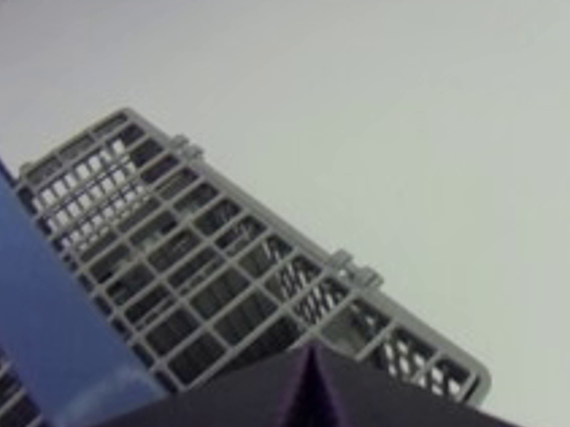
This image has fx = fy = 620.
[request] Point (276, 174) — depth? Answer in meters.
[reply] 0.408 m
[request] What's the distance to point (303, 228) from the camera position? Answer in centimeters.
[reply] 37.1 cm
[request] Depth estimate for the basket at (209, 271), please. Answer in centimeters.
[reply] 20.7 cm
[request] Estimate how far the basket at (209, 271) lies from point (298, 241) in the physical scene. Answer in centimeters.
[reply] 3.2 cm
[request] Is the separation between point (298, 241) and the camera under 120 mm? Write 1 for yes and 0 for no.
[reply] 0
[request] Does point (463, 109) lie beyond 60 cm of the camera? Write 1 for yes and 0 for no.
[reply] 0
